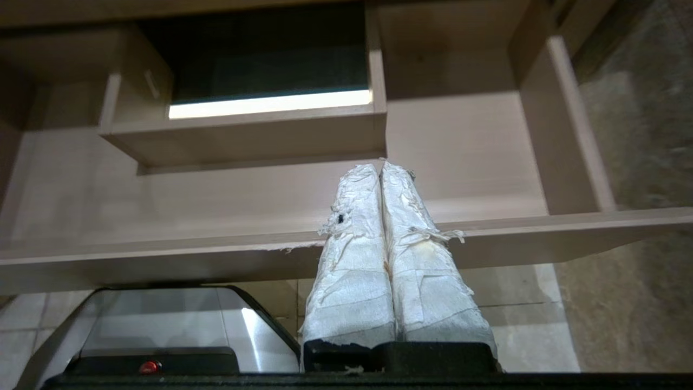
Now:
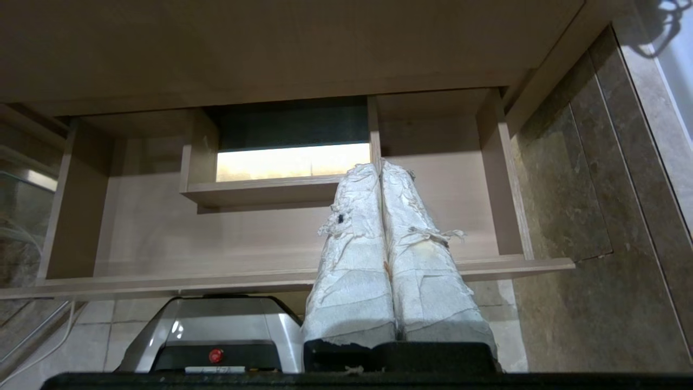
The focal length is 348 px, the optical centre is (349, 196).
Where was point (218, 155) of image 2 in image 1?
[173, 106]
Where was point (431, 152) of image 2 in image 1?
[451, 93]
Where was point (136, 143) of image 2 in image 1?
[66, 89]
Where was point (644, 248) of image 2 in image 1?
out of view
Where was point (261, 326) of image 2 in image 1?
[216, 328]
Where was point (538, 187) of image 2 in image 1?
[599, 135]
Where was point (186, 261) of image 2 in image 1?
[117, 238]
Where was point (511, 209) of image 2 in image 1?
[575, 152]
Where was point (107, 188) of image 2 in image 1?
[20, 145]
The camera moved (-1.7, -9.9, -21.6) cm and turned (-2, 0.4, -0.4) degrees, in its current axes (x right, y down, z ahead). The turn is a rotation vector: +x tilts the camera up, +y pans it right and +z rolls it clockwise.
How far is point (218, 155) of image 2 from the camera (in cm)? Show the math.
Same point in image 1: (173, 106)
Lens distortion: small
Corrected for the turn = (173, 106) rotated by (2, -0.4, 0.4) degrees = (169, 91)
Shift in y = 91 − 155 = -64 px
Pixels from centre = 91 − 196 = -105 px
Depth = (focal length × move down − pixels from centre × move ahead) / shift = (348 × (-9.9) − (-105) × (-21.6)) / (-64) = (-3445.2 − 2268) / (-64) = -5713.2 / (-64) = 89.3 cm
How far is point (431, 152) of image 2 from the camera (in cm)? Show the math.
Same point in image 1: (451, 93)
Lens distortion: small
Corrected for the turn = (451, 93) rotated by (2, -0.4, 0.4) degrees = (450, 81)
Shift in y = 81 − 152 = -71 px
Pixels from centre = 81 − 196 = -115 px
Depth = (focal length × move down − pixels from centre × move ahead) / shift = (348 × (-9.9) − (-115) × (-21.6)) / (-71) = (-3445.2 − 2484) / (-71) = -5929.2 / (-71) = 83.5 cm
